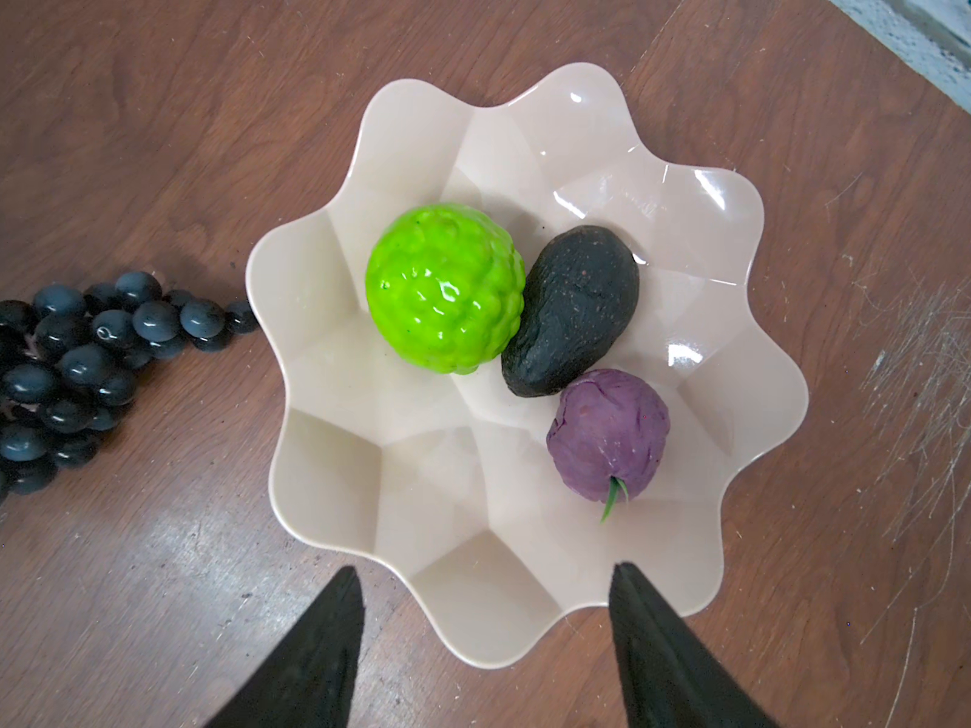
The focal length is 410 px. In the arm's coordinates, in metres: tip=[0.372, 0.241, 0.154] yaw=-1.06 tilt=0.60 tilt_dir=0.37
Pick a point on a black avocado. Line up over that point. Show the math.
Black avocado: at (581, 294)
Spot straight below the gripper: (461, 488)
Error right in the image: about 0.055 m
Error up in the image: about 0.090 m
Image right, in the arm's axes = (cos(yaw), sin(yaw)) = (cos(-1.06), sin(-1.06)) = (0.489, -0.872)
Image up, in the arm's axes = (-sin(yaw), cos(yaw)) = (0.872, 0.489)
Move = error right * image right + error up * image up = 0.055 * (0.489, -0.872) + 0.090 * (0.872, 0.489) = (0.105, -0.004) m
Target = tip + move = (0.372, 0.241) + (0.105, -0.004) = (0.477, 0.237) m
Distance to move = sqrt(0.105^2 + (-0.004)^2) = 0.105 m
Lined up already (within 0.02 m)? 0.105 >= 0.02, so no
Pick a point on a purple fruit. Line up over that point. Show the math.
Purple fruit: at (609, 428)
Spot straight below the gripper: (461, 488)
Error right in the image: about 0.062 m
Error up in the image: about 0.031 m
Image right, in the arm's axes = (cos(yaw), sin(yaw)) = (cos(-1.06), sin(-1.06)) = (0.489, -0.872)
Image up, in the arm's axes = (-sin(yaw), cos(yaw)) = (0.872, 0.489)
Move = error right * image right + error up * image up = 0.062 * (0.489, -0.872) + 0.031 * (0.872, 0.489) = (0.057, -0.039) m
Target = tip + move = (0.372, 0.241) + (0.057, -0.039) = (0.429, 0.202) m
Distance to move = sqrt(0.057^2 + (-0.039)^2) = 0.069 m
Lined up already (within 0.02 m)? 0.069 >= 0.02, so no
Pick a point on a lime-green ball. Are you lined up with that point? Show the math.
Lime-green ball: at (443, 276)
Spot straight below the gripper: (461, 488)
Error right in the image: about -0.011 m
Error up in the image: about 0.090 m
Image right, in the arm's axes = (cos(yaw), sin(yaw)) = (cos(-1.06), sin(-1.06)) = (0.489, -0.872)
Image up, in the arm's axes = (-sin(yaw), cos(yaw)) = (0.872, 0.489)
Move = error right * image right + error up * image up = -0.011 * (0.489, -0.872) + 0.090 * (0.872, 0.489) = (0.073, 0.054) m
Target = tip + move = (0.372, 0.241) + (0.073, 0.054) = (0.445, 0.295) m
Distance to move = sqrt(0.073^2 + 0.054^2) = 0.091 m
Lined up (within 0.02 m)? 0.091 >= 0.02, so no
